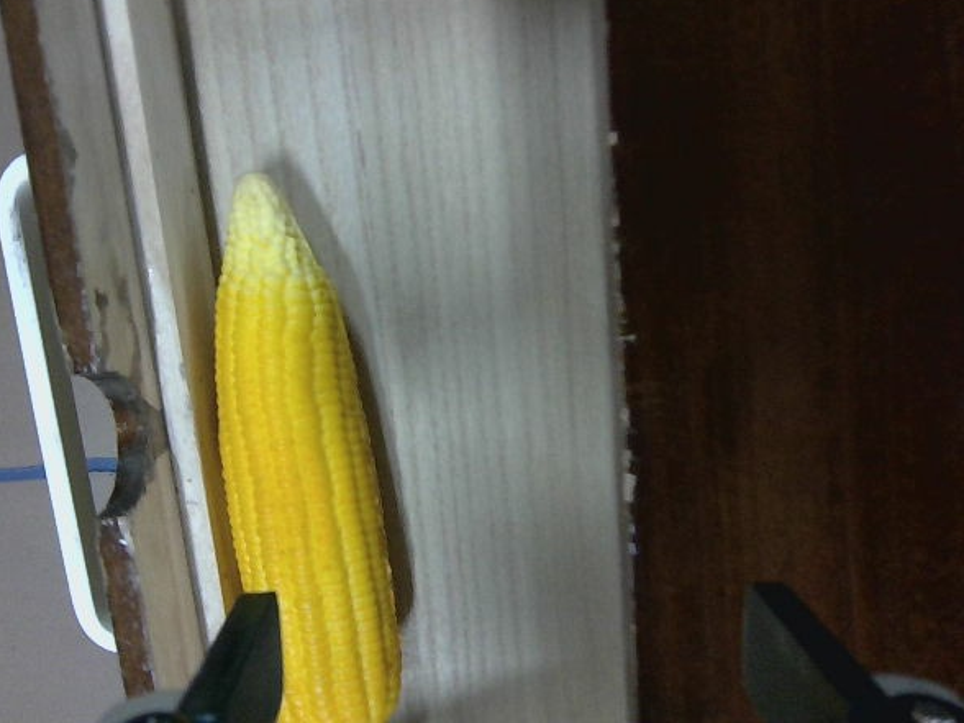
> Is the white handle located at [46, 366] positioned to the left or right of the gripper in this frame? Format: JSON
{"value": "left"}
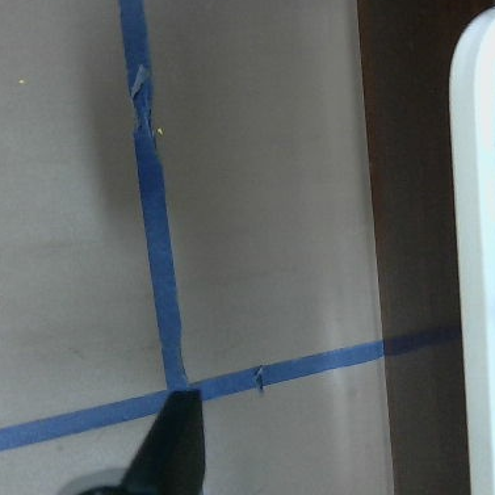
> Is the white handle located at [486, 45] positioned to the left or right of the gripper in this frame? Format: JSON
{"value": "right"}
